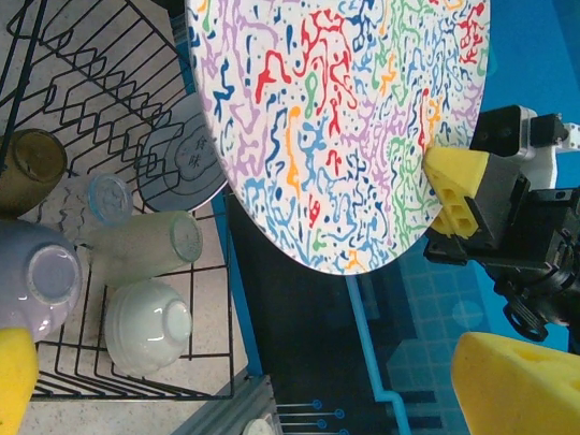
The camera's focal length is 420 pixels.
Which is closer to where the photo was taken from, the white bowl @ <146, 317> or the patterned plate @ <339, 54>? the patterned plate
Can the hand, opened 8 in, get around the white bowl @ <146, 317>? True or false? true
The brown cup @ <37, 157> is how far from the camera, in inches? ~13.9 in
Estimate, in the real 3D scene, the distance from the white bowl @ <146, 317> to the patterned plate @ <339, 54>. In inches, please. ~14.2 in
